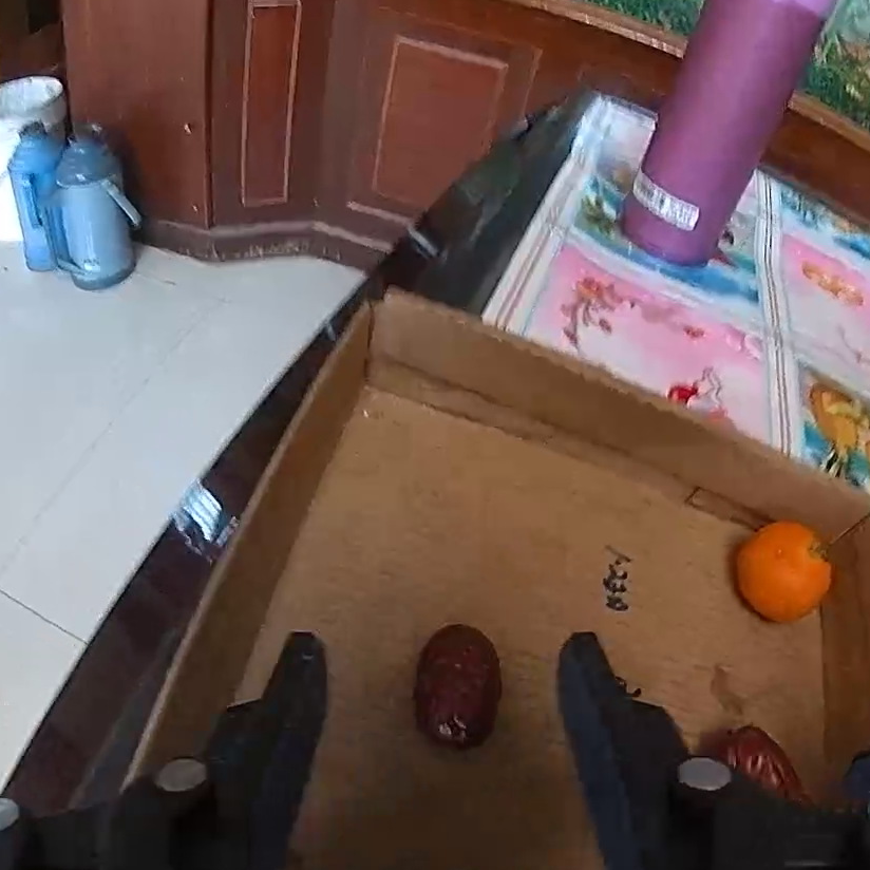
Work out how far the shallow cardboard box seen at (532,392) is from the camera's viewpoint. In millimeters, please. 213 millimeters
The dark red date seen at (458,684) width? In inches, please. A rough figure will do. 1 inch
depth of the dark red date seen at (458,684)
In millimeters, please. 150 millimeters
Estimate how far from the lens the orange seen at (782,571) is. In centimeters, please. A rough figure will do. 19 centimeters
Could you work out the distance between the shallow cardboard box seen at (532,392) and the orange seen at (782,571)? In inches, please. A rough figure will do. 4 inches
